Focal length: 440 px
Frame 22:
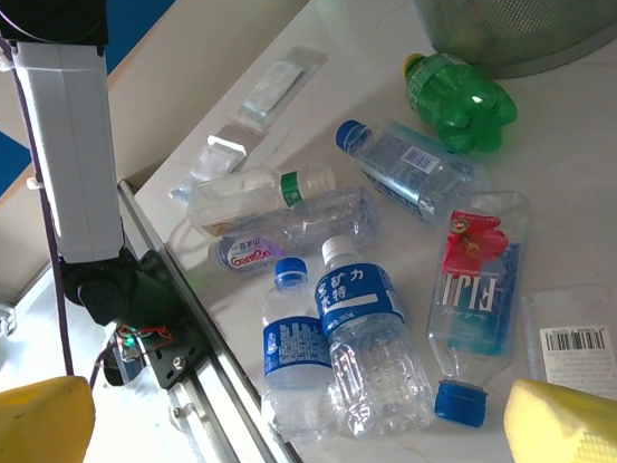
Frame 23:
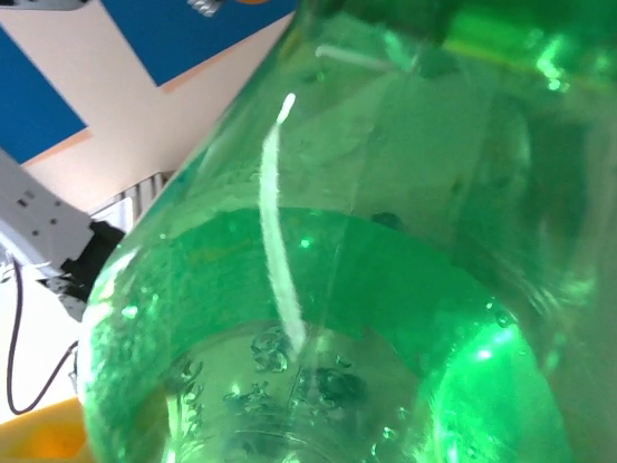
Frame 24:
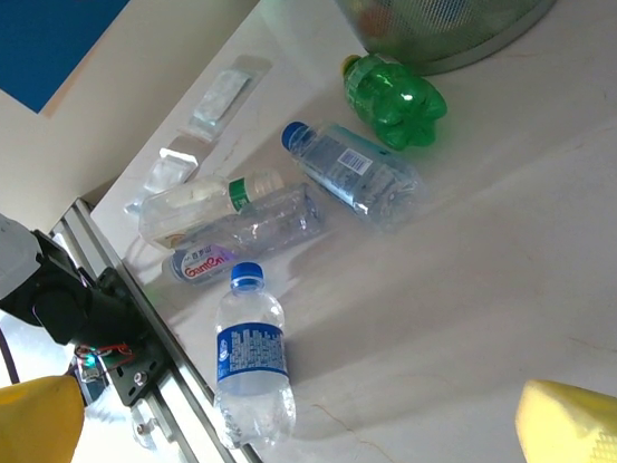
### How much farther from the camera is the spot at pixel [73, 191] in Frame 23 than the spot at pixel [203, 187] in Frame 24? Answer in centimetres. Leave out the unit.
25.0

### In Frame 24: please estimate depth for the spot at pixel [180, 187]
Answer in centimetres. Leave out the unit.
48.3

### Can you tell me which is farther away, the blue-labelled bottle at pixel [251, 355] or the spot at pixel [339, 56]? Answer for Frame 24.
spot at pixel [339, 56]

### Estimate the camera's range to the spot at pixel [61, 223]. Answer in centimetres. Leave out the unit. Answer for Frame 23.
40.2

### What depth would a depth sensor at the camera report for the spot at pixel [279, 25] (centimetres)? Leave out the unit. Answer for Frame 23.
66.4

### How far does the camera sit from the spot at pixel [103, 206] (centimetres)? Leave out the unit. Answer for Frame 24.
66.9

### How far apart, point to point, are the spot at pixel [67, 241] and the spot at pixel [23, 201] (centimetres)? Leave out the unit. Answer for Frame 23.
5.1

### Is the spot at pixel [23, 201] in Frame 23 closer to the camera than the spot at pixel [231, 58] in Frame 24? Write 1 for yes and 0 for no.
1

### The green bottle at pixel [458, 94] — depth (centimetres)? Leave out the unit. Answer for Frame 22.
36.6

